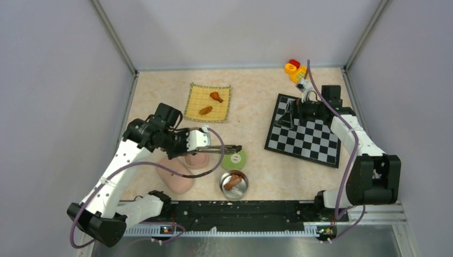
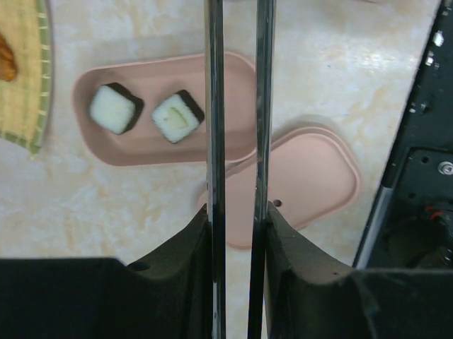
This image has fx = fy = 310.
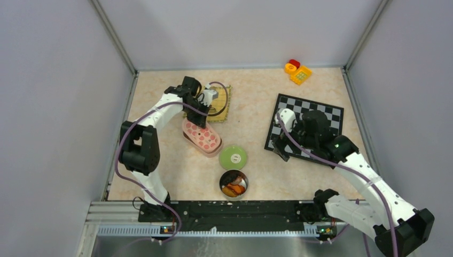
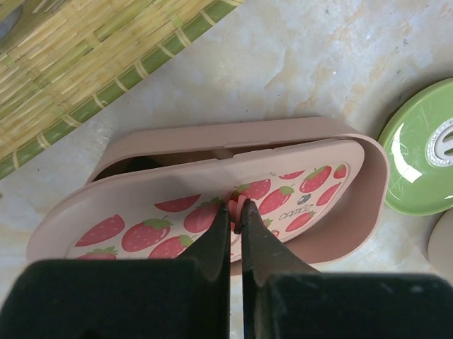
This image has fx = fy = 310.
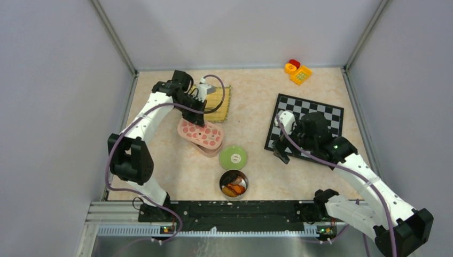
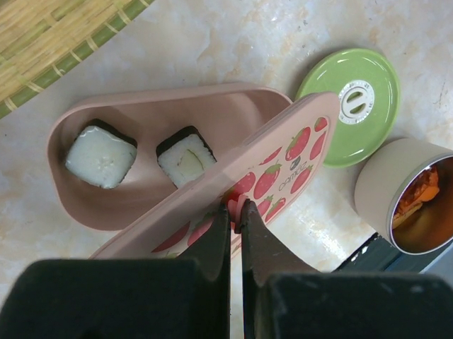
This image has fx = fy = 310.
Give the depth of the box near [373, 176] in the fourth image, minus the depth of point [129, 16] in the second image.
-11.2 cm
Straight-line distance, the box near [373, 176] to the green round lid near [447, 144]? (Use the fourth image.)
8.9 cm
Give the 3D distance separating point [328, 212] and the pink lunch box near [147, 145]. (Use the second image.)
21.2 cm
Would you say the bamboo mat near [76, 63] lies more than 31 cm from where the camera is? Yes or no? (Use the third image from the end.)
no
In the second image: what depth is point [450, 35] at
25.3 cm
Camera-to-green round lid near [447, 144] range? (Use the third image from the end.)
22.7 cm
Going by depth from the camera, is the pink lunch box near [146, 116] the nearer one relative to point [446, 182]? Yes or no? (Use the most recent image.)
yes
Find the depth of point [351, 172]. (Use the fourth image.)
17.4 cm
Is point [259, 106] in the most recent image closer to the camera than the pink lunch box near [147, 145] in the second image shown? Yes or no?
yes
